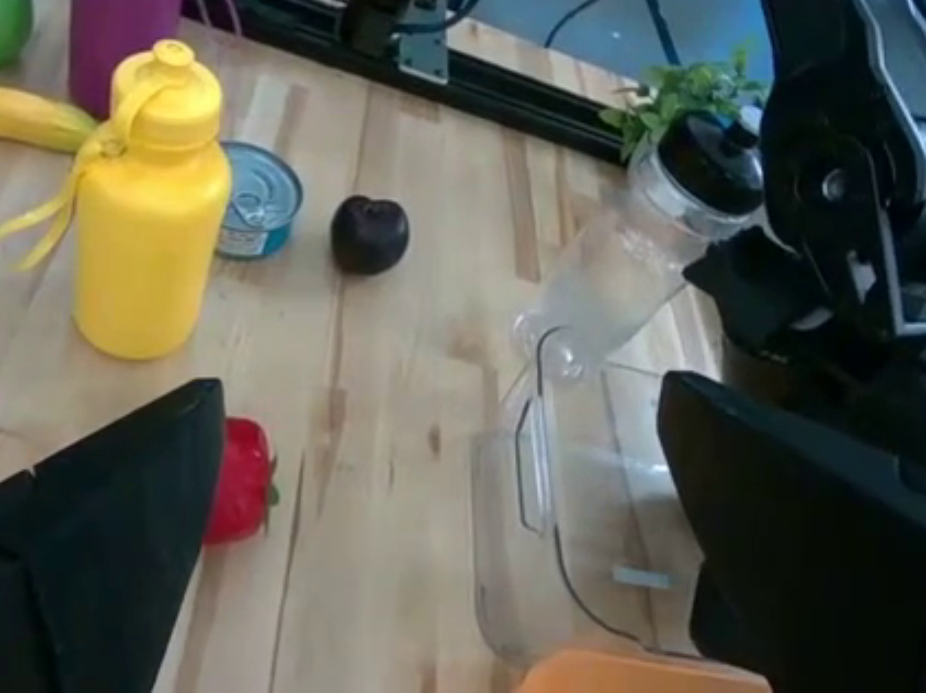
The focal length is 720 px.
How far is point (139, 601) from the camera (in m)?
0.078
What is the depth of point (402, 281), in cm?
53.7
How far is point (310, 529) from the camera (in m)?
0.398
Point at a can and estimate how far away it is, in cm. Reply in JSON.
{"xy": [266, 198], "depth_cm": 49.8}
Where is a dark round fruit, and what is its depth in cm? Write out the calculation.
Location: (367, 220)
Opposite edges: (363, 273), (375, 199)
Size in pixels = sqrt((375 - 363)^2 + (273 - 199)^2) = 75 px
Real size ≈ 5.2 cm
Depth = focal length * real size / size in pixels = 720 * 5.2 / 75 = 49.9 cm
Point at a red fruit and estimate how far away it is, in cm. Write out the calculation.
Location: (246, 494)
Opposite edges: (236, 539), (259, 425)
Size in pixels = sqrt((259 - 236)^2 + (539 - 425)^2) = 116 px
Real size ≈ 5.6 cm
Depth = focal length * real size / size in pixels = 720 * 5.6 / 116 = 34.8 cm
